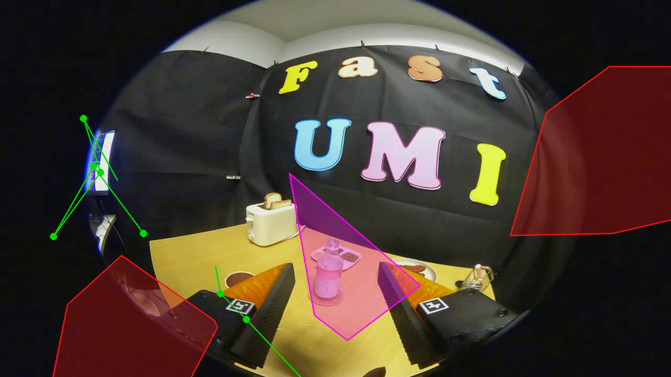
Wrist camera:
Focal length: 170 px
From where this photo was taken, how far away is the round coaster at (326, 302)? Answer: approx. 12.8 inches
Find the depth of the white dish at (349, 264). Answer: approx. 20.0 inches
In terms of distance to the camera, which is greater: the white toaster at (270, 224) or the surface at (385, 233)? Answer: the surface at (385, 233)
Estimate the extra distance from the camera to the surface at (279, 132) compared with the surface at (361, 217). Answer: approx. 7.7 inches
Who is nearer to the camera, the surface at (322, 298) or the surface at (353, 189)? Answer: the surface at (322, 298)
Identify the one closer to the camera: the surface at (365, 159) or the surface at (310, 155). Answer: the surface at (365, 159)
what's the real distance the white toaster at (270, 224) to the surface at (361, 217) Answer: approx. 15.5 inches
